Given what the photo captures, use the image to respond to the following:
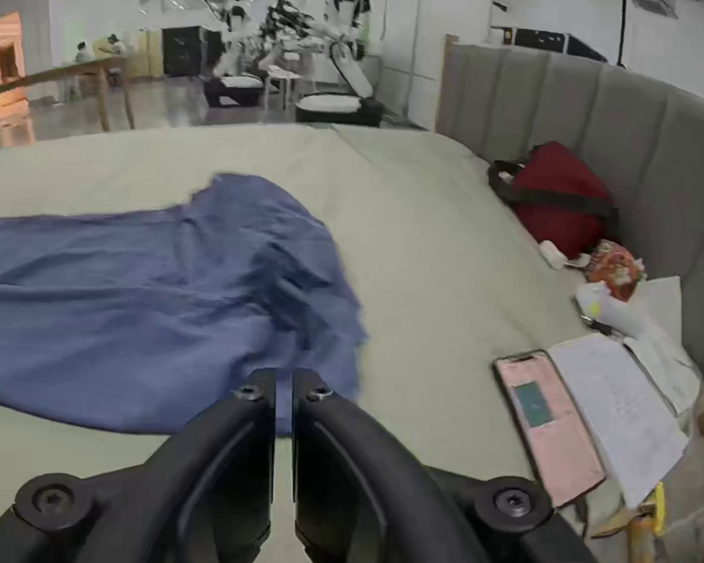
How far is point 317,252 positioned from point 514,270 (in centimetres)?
29.3

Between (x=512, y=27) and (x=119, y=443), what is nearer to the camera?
(x=119, y=443)

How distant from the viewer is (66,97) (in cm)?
372.1

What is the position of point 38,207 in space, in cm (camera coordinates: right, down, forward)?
(-57.5, -12.0, 38.1)

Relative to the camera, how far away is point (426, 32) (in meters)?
2.41

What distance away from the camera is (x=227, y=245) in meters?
0.37

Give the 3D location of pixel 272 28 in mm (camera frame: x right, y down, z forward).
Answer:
(-791, -2914, 2824)

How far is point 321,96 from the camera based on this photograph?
2.18 m

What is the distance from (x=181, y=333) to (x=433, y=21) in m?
3.27

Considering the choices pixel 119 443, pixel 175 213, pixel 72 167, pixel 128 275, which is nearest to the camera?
pixel 119 443

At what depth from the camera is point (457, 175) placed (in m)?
0.72

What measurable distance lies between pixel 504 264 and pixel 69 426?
54.6 centimetres

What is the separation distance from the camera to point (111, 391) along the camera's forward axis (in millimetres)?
200

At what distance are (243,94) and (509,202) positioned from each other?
134.98 inches

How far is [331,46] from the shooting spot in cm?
197.1

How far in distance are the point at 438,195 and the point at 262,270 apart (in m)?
0.42

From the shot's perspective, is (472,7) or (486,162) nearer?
(486,162)

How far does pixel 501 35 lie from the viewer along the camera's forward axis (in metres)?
3.18

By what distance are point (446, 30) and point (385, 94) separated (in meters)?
1.27

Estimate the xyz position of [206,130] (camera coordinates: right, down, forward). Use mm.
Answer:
(-431, -457, 822)

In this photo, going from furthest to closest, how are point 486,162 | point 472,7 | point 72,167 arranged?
point 472,7, point 486,162, point 72,167

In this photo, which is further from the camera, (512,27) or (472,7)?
(512,27)

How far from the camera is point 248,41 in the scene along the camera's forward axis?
277.5 cm
